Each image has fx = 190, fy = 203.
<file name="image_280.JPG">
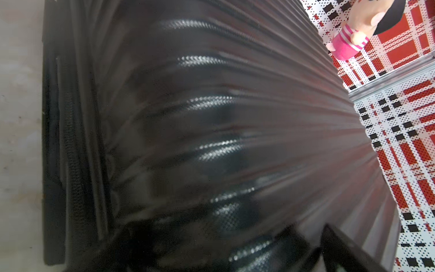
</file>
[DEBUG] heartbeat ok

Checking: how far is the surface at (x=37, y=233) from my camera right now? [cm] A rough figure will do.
19cm.

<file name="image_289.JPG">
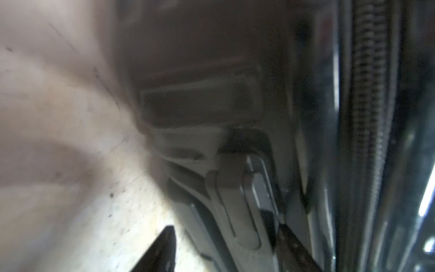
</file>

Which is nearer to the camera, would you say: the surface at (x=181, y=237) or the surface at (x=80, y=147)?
The surface at (x=80, y=147).

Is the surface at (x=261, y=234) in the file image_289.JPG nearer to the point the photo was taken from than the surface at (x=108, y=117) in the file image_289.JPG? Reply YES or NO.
YES.

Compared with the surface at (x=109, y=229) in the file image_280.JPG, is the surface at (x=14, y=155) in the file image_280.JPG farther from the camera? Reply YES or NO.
YES.

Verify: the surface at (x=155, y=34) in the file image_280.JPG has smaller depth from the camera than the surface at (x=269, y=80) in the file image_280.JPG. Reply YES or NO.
YES.

